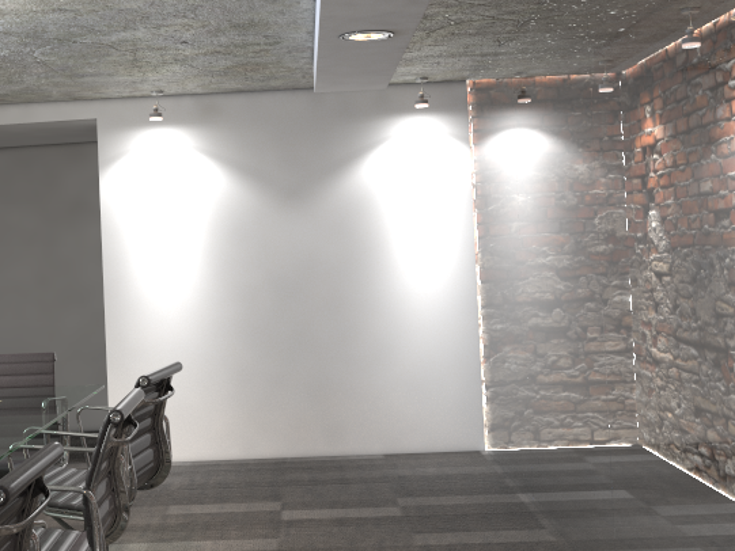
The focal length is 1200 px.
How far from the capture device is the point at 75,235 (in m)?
8.31

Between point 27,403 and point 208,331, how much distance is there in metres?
2.84

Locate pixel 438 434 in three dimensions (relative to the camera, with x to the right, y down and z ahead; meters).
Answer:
(0.40, 0.92, 7.10)

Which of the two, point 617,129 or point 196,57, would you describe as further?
point 196,57

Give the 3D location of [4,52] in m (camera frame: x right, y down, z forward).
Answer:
(-1.61, -0.99, 5.21)

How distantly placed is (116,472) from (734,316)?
5.61 feet

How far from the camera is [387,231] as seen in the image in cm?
706

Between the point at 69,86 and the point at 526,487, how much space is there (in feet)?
10.3

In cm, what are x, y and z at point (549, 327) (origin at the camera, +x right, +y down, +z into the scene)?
(74, 21, 504)

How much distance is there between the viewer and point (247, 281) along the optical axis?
702 centimetres

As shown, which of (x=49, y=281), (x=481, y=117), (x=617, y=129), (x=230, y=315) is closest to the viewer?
(x=617, y=129)

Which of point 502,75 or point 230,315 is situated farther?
point 230,315

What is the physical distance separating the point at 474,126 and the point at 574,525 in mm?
2732

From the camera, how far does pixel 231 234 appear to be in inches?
276

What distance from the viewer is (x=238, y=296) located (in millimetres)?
7020

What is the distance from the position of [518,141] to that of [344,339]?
6.57 feet

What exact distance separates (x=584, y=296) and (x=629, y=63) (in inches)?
40.5

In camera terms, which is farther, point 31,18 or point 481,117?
point 481,117

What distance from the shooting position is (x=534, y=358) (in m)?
5.41

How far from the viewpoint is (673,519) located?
11.4ft

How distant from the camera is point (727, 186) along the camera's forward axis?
2876 mm

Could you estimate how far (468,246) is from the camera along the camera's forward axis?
7079 mm

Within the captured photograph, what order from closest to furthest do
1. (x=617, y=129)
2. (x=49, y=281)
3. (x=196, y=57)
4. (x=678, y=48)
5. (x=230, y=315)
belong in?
(x=678, y=48), (x=617, y=129), (x=196, y=57), (x=230, y=315), (x=49, y=281)
